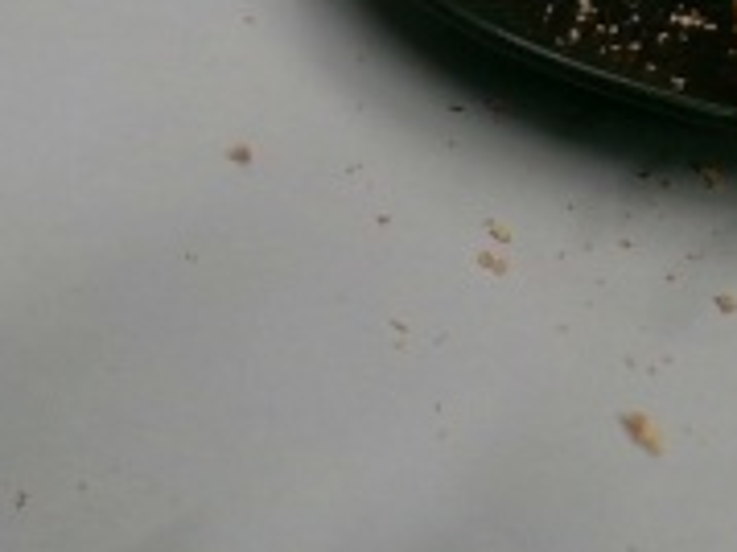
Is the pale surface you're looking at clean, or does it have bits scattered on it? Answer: Scattered with bits
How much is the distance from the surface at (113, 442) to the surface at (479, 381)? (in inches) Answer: roughly 2.4 inches
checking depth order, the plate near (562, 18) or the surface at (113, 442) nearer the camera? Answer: the surface at (113, 442)
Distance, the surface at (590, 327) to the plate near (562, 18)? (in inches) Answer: roughly 3.0 inches
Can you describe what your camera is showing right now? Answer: A blurry close-up of a pale grey-white surface dotted with small brown and tan crumbs, with the edge of a dark, rounded dish holding more crumbs at the top right.
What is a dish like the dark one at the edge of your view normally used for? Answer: Holding or serving food
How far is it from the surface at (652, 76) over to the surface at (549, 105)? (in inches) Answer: roughly 1.1 inches
